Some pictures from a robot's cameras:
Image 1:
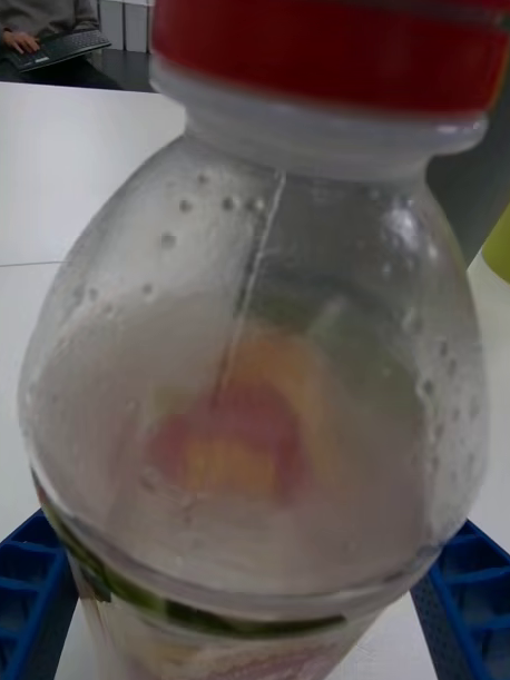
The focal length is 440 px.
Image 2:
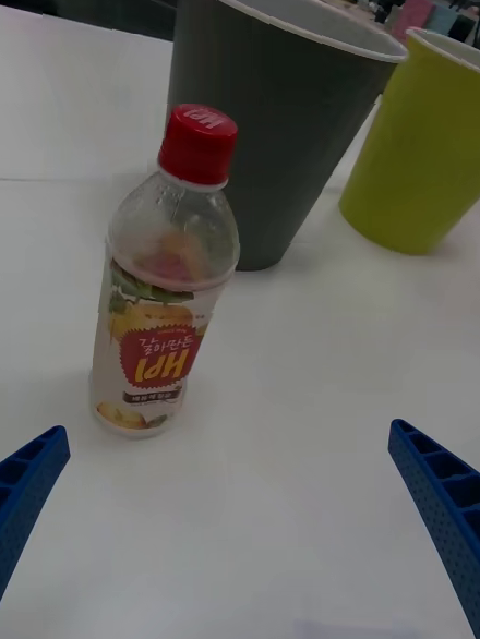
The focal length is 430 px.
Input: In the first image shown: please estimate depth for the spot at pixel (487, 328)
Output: ~36.2 cm
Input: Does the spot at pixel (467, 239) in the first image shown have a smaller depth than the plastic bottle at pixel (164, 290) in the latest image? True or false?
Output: false
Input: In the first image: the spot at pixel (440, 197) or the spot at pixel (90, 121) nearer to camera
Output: the spot at pixel (440, 197)
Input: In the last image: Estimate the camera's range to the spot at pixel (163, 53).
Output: ~88.3 cm
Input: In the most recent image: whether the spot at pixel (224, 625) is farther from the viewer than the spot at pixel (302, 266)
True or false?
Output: false
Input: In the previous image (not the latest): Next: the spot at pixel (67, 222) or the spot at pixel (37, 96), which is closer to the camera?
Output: the spot at pixel (67, 222)
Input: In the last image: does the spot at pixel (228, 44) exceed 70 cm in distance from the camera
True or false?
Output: false
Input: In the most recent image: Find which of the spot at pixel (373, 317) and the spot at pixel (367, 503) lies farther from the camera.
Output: the spot at pixel (373, 317)
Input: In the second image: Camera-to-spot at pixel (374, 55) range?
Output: ~30.4 cm
